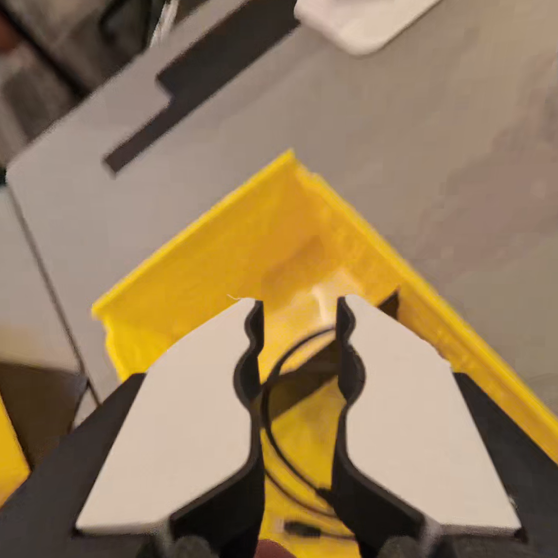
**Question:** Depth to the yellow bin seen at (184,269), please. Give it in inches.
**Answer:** 14.2 in.

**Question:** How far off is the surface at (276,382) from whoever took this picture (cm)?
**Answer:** Maybe 29.7 cm.

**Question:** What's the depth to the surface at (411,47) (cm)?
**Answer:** Close to 49.4 cm.

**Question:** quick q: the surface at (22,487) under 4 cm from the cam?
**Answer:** no

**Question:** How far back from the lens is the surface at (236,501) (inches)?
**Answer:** Close to 2.6 in.

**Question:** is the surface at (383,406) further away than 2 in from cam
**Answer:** yes

